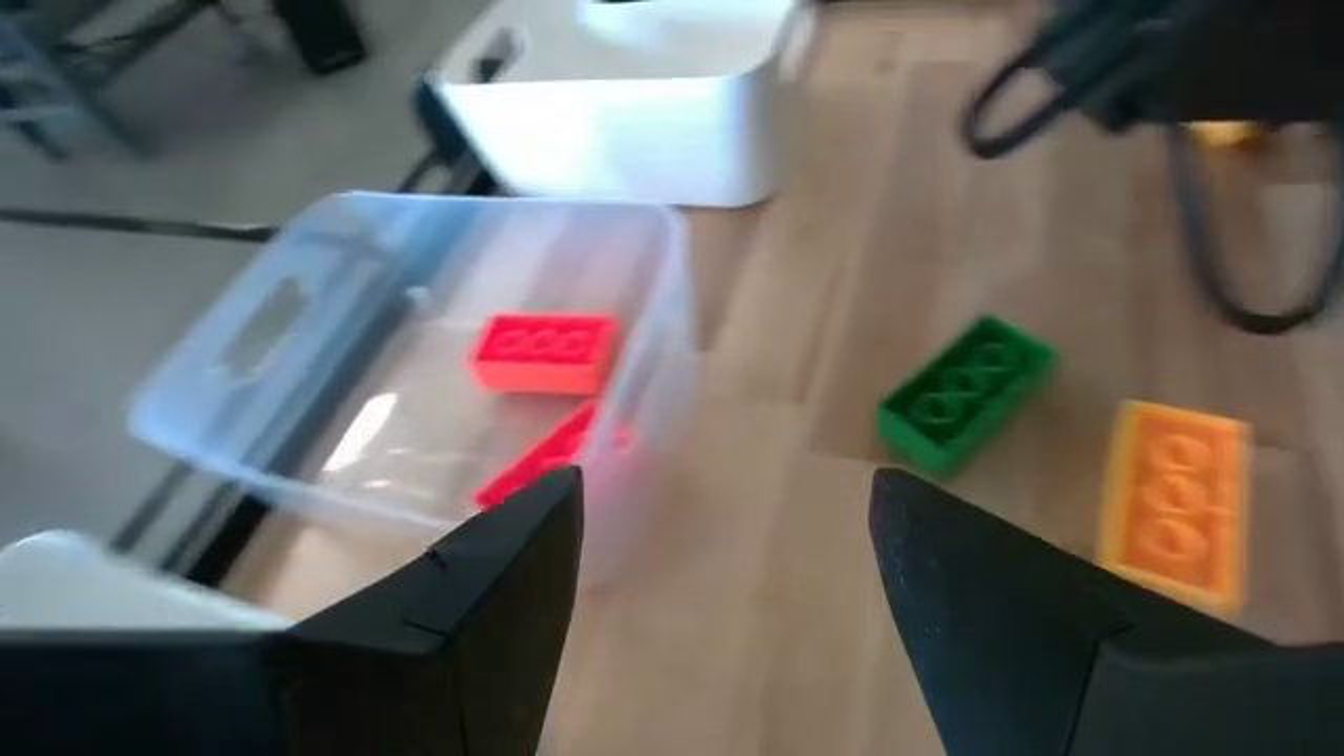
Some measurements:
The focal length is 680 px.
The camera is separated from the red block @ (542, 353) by 306 millimeters.
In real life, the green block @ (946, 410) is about 66 millimeters long.
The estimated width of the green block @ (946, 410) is 33 millimeters.
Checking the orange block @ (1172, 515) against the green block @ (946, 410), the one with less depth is the orange block.
